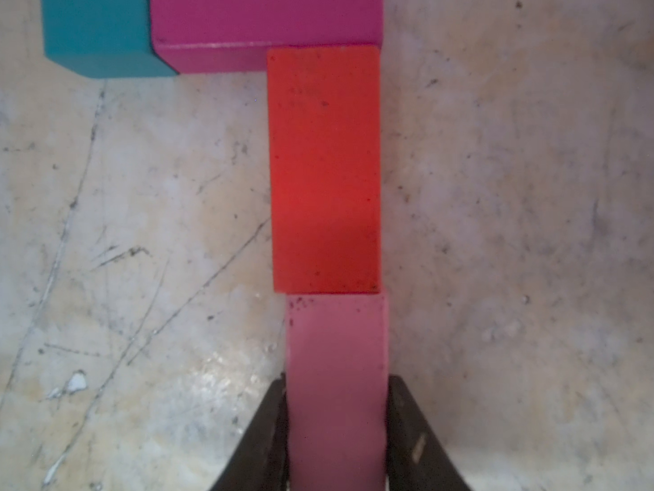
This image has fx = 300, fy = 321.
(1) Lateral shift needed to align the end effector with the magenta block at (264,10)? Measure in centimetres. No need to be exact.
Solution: left: 2
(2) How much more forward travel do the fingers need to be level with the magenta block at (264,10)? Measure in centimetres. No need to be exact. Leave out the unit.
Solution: 3
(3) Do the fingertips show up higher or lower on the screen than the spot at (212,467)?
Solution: higher
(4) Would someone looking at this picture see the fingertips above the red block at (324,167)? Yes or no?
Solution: no
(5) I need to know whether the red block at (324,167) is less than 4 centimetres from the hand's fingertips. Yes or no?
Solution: no
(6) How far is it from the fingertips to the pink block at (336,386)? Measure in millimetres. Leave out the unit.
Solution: 17
